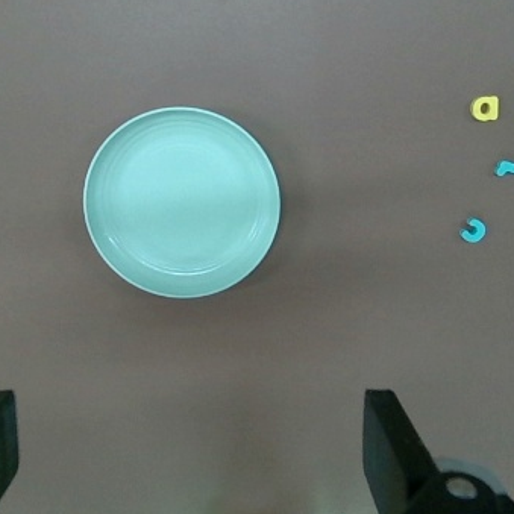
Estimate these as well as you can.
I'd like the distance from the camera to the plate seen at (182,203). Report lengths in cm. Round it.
Roughly 61 cm from the viewpoint.

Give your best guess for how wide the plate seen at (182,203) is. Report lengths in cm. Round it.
Best guess: 20 cm.

